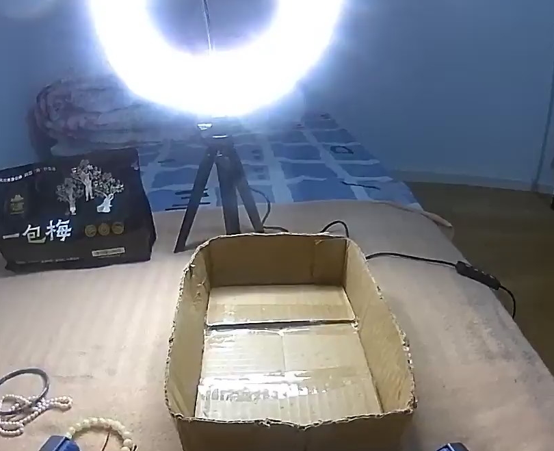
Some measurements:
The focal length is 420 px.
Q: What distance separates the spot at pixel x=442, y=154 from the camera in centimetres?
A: 189 centimeters
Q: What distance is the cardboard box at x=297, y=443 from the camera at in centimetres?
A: 24 centimeters
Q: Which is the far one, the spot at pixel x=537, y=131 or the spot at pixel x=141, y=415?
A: the spot at pixel x=537, y=131
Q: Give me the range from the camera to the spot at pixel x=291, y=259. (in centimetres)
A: 48 centimeters
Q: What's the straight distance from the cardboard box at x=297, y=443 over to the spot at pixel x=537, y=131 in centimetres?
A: 215 centimeters
